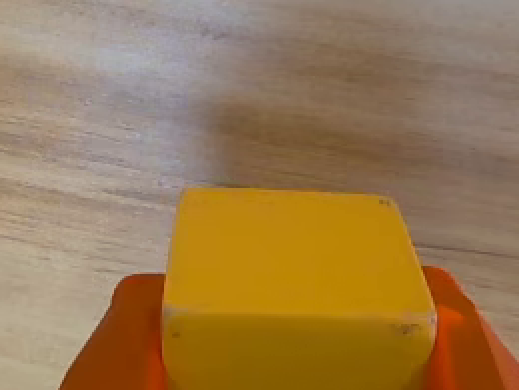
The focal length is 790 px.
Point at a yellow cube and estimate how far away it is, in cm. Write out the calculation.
Location: (298, 305)
Opposite edges: (162, 335), (431, 344)
Size in pixels = √((431 - 162)² + (344 - 335)²) = 269 px
Actual size ≈ 3.9 cm
Distance from the camera = focal length × actual size / size in pixels = 790 × 3.9 / 269 = 11.5 cm
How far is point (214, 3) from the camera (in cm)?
17.1
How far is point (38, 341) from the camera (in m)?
0.209
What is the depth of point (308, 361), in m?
0.115
